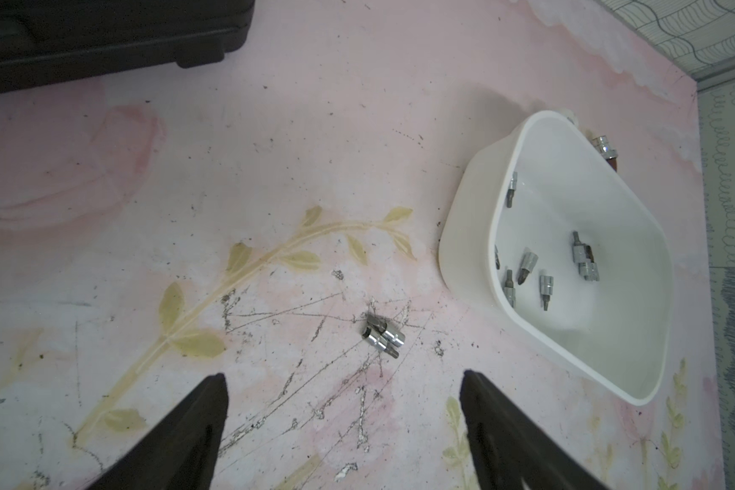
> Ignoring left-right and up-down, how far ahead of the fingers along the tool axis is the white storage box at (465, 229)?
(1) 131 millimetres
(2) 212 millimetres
(1)
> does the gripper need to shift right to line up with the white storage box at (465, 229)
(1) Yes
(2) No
(1)
